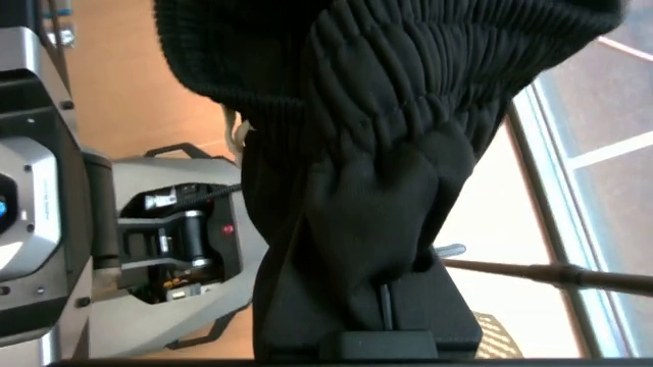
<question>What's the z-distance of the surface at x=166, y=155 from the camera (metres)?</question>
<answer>1.063m</answer>
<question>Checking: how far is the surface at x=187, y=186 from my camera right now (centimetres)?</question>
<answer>100.5cm</answer>
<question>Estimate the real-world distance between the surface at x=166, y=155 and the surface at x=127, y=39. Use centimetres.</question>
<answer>63.4cm</answer>
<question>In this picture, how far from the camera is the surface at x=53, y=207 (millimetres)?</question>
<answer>329mm</answer>
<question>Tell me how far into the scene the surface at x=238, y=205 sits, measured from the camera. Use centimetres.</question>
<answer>97.2cm</answer>
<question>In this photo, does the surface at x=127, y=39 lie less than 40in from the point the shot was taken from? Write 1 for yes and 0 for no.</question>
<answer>0</answer>
